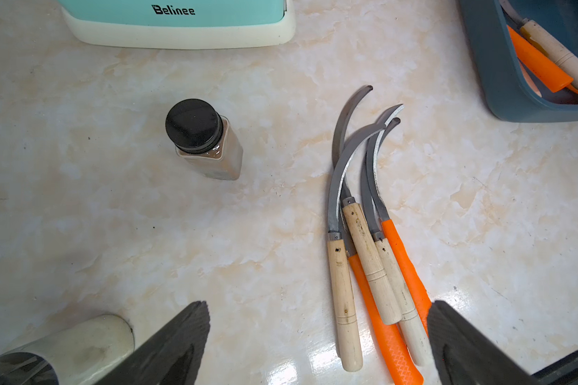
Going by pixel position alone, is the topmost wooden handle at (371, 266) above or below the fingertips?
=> Above.
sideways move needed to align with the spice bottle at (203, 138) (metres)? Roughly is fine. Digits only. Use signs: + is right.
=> -0.09
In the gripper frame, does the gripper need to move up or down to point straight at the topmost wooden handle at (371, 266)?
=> down
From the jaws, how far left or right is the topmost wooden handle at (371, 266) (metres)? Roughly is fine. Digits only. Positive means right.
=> 0.06
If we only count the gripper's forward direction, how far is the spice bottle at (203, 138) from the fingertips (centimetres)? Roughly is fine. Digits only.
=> 13
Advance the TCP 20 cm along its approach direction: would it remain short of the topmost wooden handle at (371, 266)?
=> No.
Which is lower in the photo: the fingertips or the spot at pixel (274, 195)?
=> The fingertips.
